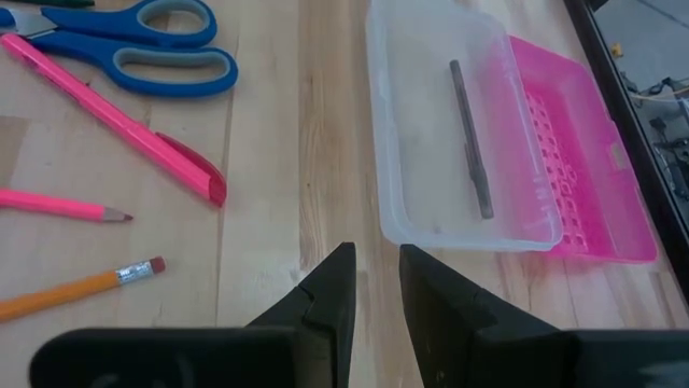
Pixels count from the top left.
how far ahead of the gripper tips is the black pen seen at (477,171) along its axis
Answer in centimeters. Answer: Close to 17.4 cm.
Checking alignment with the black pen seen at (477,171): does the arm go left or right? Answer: Right, that's it.
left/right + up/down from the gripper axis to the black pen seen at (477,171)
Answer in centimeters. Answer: You'd move 9.5 cm right and 2.5 cm down.
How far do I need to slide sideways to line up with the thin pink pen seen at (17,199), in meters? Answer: Around 0.157 m left.
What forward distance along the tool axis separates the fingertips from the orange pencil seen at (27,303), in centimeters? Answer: Looks like 2.3 cm.
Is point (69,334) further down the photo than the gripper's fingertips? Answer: Yes.
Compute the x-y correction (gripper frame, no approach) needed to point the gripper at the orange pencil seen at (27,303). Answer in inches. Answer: It's 5.6 in left and 1.4 in down.
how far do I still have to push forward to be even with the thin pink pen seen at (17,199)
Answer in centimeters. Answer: It's 4.8 cm.
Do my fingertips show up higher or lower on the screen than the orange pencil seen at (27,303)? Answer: In the image, the fingertips appear higher than the orange pencil seen at (27,303).
